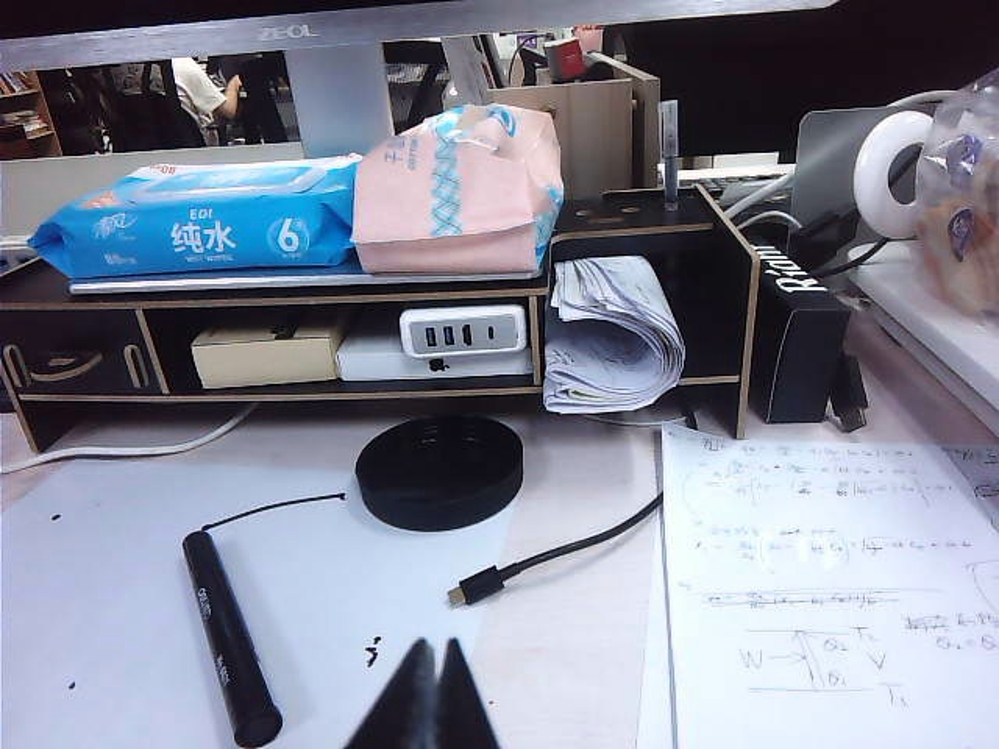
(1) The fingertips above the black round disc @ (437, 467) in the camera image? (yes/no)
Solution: No.
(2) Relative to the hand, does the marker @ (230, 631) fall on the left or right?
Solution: I'd say left.
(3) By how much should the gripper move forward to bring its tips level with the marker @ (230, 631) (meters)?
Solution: 0.143 m ahead.
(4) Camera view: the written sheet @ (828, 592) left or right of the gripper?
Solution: The answer is right.
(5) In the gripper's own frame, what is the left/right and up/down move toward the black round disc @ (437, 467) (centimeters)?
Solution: Shift 3.9 cm to the left and 18.8 cm down.
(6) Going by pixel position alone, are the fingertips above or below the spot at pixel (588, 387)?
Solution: In the image, the fingertips are below the spot at pixel (588, 387).
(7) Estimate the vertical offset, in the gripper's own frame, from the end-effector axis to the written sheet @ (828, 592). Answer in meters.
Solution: In the gripper's own frame, the vertical correction needed to align with the written sheet @ (828, 592) is 0.175 m down.
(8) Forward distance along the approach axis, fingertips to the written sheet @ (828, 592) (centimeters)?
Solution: I'd say 16.7 cm.
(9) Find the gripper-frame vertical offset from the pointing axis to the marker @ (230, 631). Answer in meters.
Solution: The TCP, moving up or down in the end effector's frame to center on the marker @ (230, 631), needs to go 0.179 m down.
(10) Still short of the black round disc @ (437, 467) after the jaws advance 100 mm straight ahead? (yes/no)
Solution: Yes
